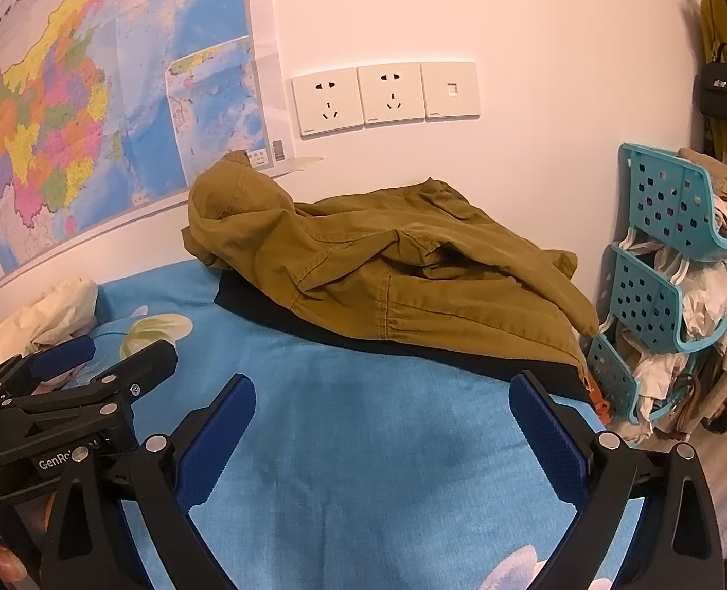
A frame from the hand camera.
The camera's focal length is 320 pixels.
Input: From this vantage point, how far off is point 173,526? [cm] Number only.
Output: 4.3
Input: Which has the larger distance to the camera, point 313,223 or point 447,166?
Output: point 447,166
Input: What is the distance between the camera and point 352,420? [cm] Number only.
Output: 20.5
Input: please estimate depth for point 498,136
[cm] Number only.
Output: 39.5
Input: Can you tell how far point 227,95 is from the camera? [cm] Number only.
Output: 34.4
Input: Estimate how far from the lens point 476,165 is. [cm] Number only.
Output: 42.2
